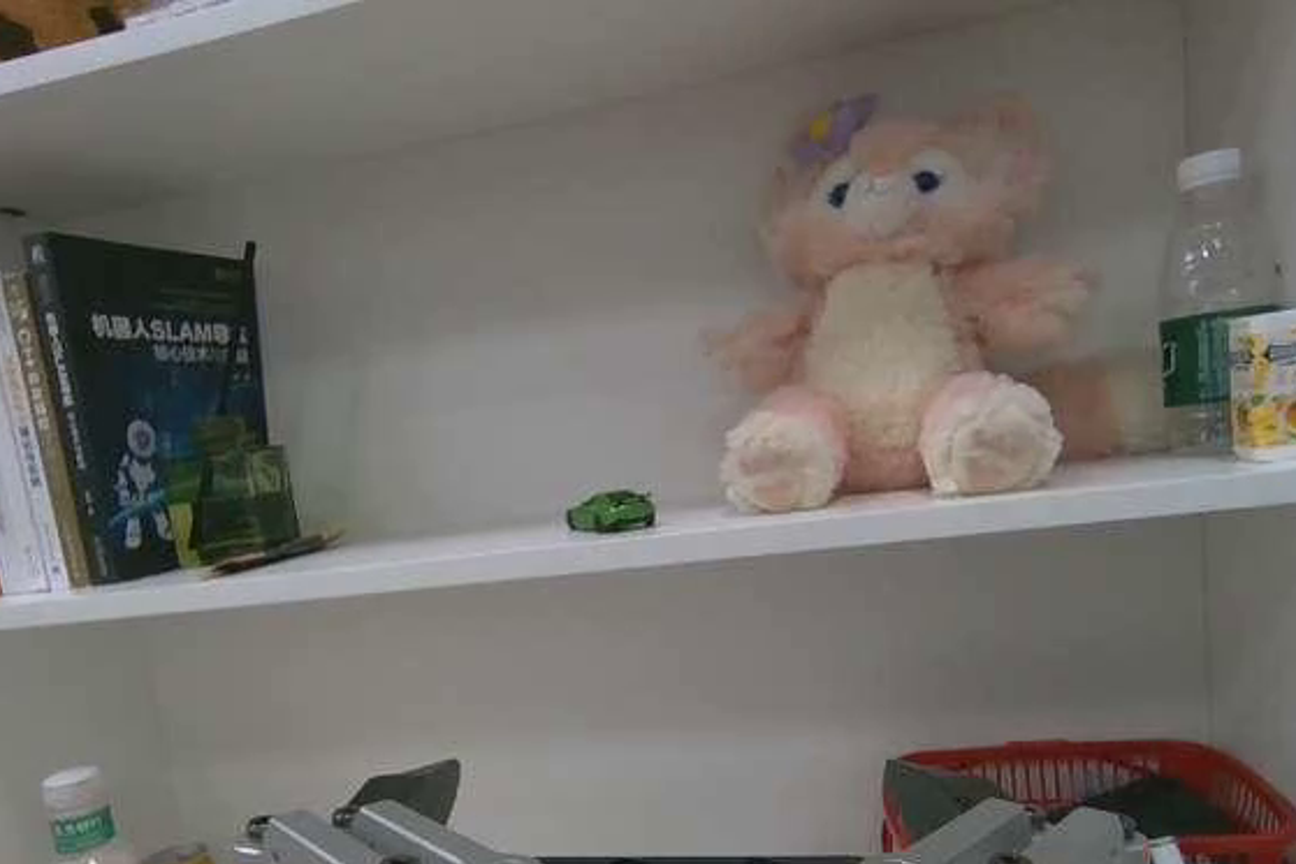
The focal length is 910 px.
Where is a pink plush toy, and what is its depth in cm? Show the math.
Position in the image: (893, 218)
Opposite edges: (784, 306), (1088, 290)
Apparent size = √((1088 − 784)² + (306 − 290)²) = 304 px
Actual size ≈ 19.2 cm
Depth = focal length × actual size / apparent size = 910 × 19.2 / 304 = 57.5 cm
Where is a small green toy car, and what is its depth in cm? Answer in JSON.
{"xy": [615, 510], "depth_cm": 57.4}
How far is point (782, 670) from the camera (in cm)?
78.0
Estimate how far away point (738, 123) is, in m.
0.710
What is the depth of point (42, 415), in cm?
67.5
